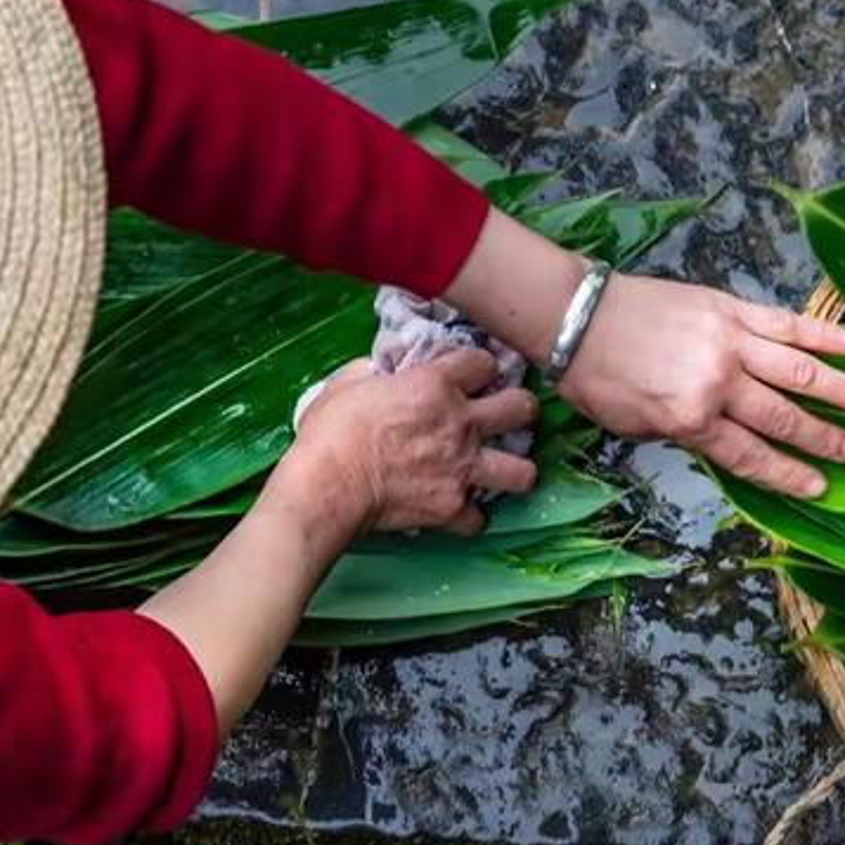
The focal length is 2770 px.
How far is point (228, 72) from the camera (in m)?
1.343
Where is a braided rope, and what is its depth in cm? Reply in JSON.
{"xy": [787, 827], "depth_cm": 151.4}
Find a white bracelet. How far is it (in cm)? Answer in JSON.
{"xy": [578, 320], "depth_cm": 143.8}
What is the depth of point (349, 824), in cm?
168.3
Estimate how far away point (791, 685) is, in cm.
164.4
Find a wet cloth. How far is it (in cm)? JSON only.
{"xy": [427, 344], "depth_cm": 156.9}
